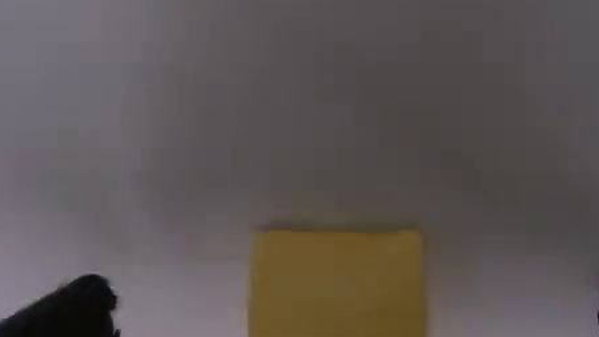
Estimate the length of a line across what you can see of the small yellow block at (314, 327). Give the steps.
True span ≈ 3.2 cm
Edges: (248, 327), (426, 327)
Apparent span = 426 − 248 = 178 px
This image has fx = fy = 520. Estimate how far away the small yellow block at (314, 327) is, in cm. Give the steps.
Depth = focal length × true span ÷ apparent span = 520 × 3.2 ÷ 178 = 9.3 cm
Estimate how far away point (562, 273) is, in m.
0.11
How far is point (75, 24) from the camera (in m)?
0.08
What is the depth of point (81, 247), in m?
0.12
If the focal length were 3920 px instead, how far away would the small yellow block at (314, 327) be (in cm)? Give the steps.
Depth = focal length × true span ÷ apparent span = 3920 × 3.2 ÷ 178 = 70.5 cm
